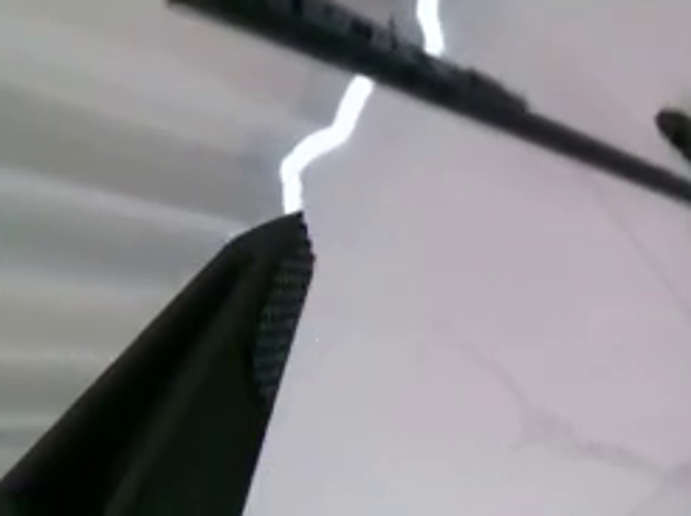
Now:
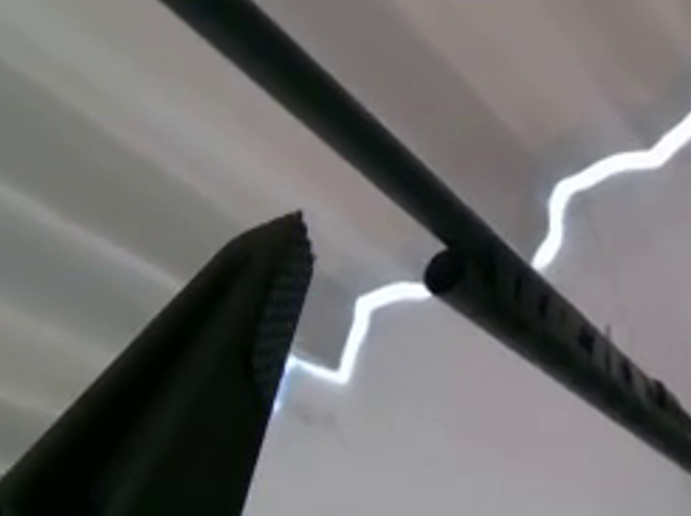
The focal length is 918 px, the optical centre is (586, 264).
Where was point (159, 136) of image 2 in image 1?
[19, 58]
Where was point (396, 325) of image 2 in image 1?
[324, 174]
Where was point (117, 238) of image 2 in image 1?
[23, 168]
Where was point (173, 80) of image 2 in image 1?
out of view
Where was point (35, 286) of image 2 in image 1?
out of view
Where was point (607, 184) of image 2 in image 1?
out of view
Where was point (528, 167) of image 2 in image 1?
out of view
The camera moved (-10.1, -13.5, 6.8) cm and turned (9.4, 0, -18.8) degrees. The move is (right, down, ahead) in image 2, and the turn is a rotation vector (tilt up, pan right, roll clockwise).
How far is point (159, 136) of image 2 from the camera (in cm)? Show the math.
Same point in image 1: (19, 58)
Lens distortion: too large to triangulate
Depth by eye: about 115.2 cm
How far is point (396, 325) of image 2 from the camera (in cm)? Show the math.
Same point in image 1: (324, 174)
Lens distortion: small
Without the rotation = (324, 174) rotated by (-9.4, 0, 18.8) degrees = (345, 243)
Disparity in y = 243 - 325 = -82 px
Pixels from centre = 243 - 264 = -21 px
Depth = (focal length * move down - pixels from centre * move ahead) / disparity = (918 * (-13.5) - (-21) * 6.8) / (-82) = (-12393 - (-142.8)) / (-82) = -12250.2 / (-82) = 149.4 cm
